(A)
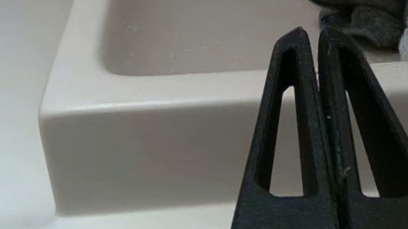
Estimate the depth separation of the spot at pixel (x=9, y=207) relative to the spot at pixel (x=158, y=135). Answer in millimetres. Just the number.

38

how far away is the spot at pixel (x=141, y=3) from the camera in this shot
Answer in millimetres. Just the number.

244

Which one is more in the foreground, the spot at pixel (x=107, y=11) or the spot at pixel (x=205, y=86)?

spot at pixel (x=205, y=86)

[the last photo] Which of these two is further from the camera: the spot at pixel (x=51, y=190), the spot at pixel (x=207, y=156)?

spot at pixel (x=51, y=190)

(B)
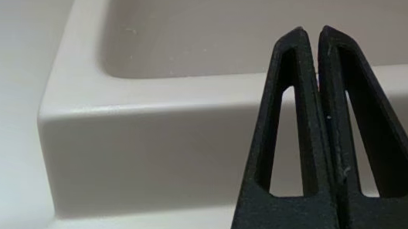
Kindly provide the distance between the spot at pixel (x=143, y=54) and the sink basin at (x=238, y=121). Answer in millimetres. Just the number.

70

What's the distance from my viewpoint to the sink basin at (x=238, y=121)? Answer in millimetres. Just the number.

174

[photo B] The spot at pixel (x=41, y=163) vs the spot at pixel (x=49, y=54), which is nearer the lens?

spot at pixel (x=41, y=163)

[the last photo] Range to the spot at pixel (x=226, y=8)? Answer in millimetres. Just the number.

341

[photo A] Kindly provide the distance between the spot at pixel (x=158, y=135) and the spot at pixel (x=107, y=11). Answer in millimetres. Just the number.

58

